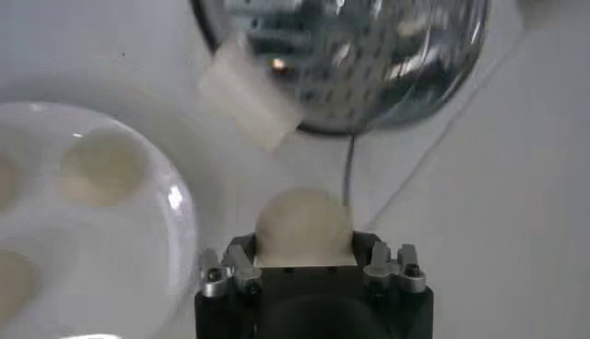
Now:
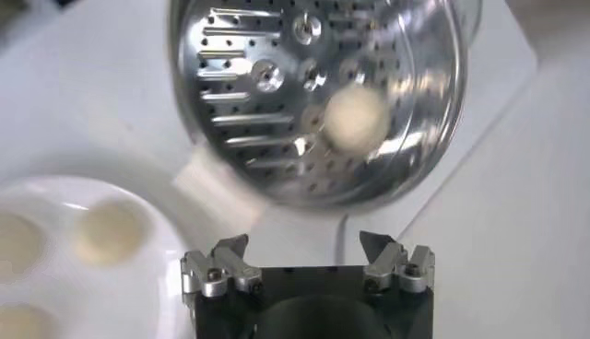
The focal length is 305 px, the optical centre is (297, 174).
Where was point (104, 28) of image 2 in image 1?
out of view
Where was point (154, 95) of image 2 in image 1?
[155, 20]
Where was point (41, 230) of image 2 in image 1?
[21, 162]
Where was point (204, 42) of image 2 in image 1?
out of view
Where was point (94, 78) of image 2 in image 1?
out of view
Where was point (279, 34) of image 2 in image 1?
out of view
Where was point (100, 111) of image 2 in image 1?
[91, 32]
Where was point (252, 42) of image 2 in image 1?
out of view
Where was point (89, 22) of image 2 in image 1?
out of view
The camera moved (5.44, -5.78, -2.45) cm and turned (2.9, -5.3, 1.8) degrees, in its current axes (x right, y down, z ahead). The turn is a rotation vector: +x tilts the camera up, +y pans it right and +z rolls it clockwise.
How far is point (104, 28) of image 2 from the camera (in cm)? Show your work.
Same point in image 1: out of view, so can't triangulate
Depth ≈ 41.2 cm
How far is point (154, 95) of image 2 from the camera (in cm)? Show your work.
Same point in image 1: (155, 20)
Lens distortion: small
Corrected for the turn = (155, 20) rotated by (-2.9, 5.3, -1.8) degrees = (187, 48)
Parallax in y = 48 - 95 = -47 px
Pixels from centre = 48 - 174 = -126 px
Depth = (focal length * move down - pixels from centre * move ahead) / parallax = (305 * (-5.78) - (-126) * (-2.45)) / (-47) = (-1762.9 - 308.7) / (-47) = -2071.6 / (-47) = 44.1 cm
